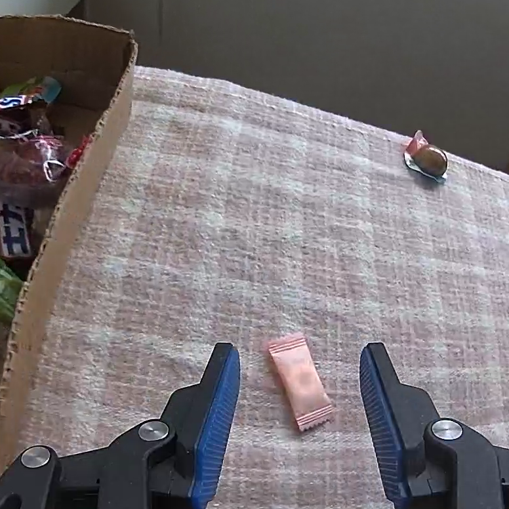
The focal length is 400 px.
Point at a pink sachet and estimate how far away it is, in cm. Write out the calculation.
Position in the image: (313, 408)
Edges: (284, 336), (318, 424)
Size in pixels = √((318 - 284)² + (424 - 336)²) = 94 px
Physical size ≈ 4.9 cm
Depth = focal length · physical size / size in pixels = 400 · 4.9 / 94 = 20.9 cm
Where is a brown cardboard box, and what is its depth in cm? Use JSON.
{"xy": [90, 58], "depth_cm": 20.5}
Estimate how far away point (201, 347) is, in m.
0.193
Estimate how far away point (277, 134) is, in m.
0.278
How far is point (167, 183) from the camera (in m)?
0.229
